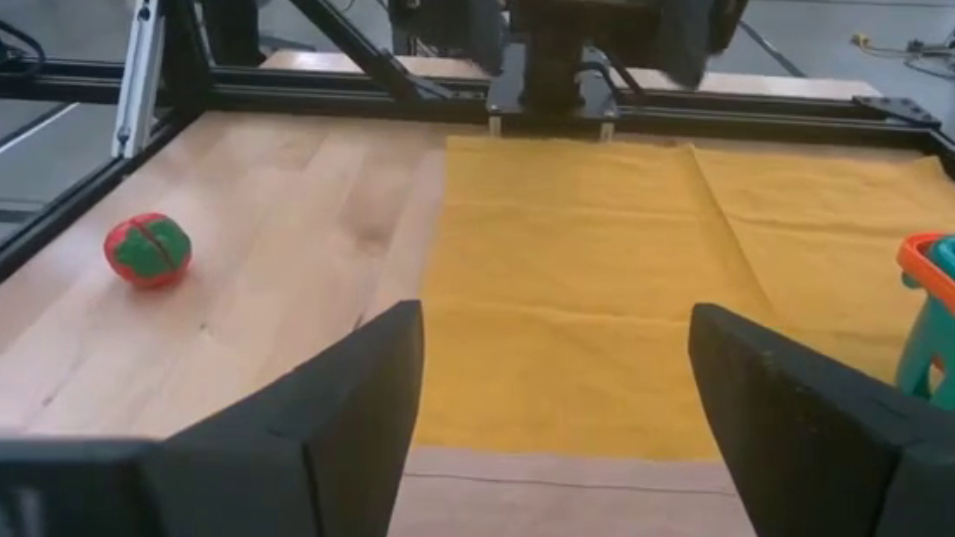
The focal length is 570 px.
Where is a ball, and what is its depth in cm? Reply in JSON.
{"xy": [146, 247], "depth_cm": 32.7}
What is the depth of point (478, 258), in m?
0.381
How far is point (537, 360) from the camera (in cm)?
31.0
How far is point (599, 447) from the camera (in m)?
0.267
